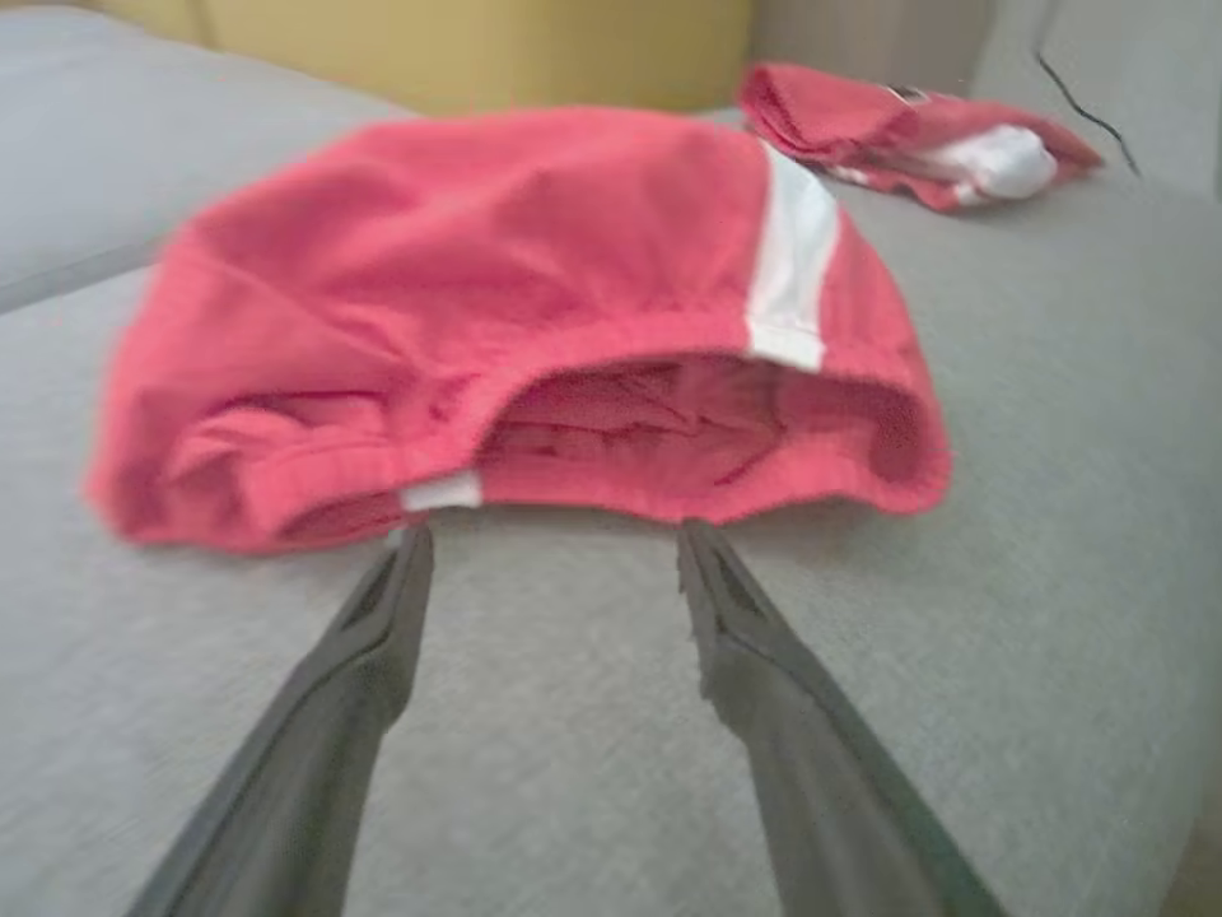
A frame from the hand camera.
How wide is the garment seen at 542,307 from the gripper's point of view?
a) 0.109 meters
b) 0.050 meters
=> a
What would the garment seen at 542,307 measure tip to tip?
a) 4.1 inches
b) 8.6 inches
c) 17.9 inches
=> b
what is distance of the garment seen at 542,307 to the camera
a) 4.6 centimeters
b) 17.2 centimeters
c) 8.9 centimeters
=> b
